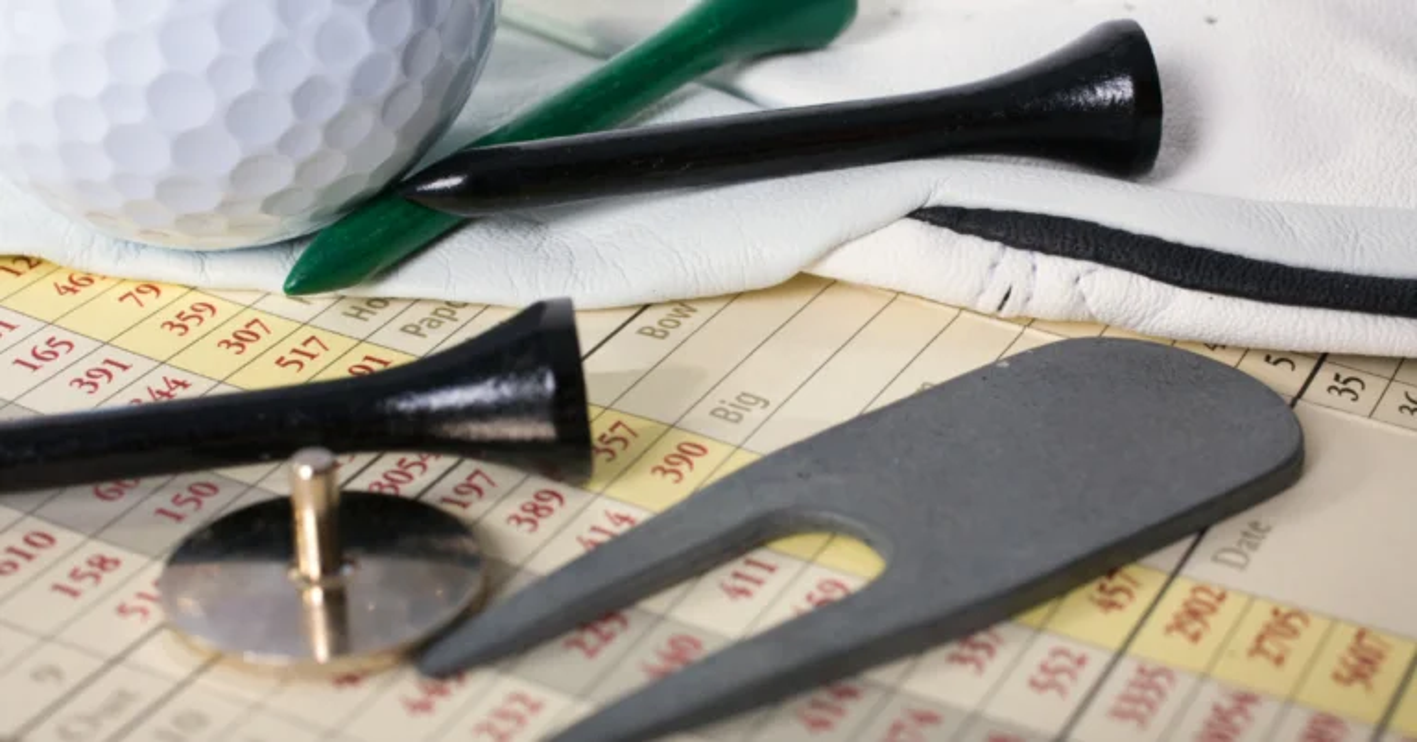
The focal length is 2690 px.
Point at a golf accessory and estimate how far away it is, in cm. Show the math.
Pixel: (831, 137)
Opposite edges: (404, 192), (1157, 93)
Apparent span = √((1157 − 404)² + (192 − 93)²) = 759 px
Physical span ≈ 6.4 cm
Distance from the camera = focal length × physical span ÷ apparent span = 2690 × 6.4 ÷ 759 = 22.7 cm
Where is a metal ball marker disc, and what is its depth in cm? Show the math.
Pixel: (323, 578)
Opposite edges: (161, 589), (482, 563)
Apparent span = √((482 − 161)² + (589 − 563)²) = 322 px
Physical span ≈ 2.2 cm
Distance from the camera = focal length × physical span ÷ apparent span = 2690 × 2.2 ÷ 322 = 18.4 cm
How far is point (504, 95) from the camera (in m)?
0.249
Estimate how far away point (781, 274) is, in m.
0.222
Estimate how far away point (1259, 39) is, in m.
0.241
